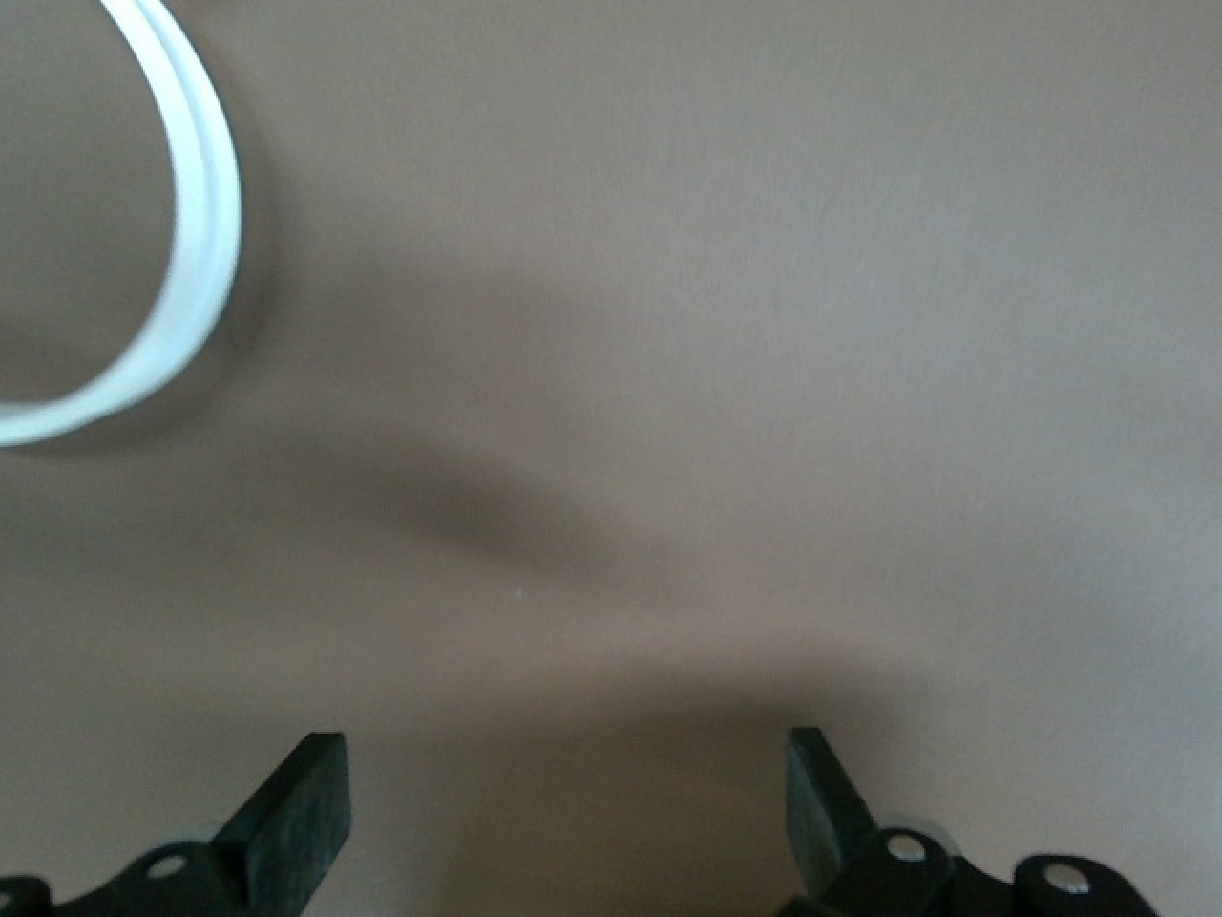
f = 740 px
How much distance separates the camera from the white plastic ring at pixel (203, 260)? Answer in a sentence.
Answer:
By my estimate, the white plastic ring at pixel (203, 260) is 21.8 cm from the camera.
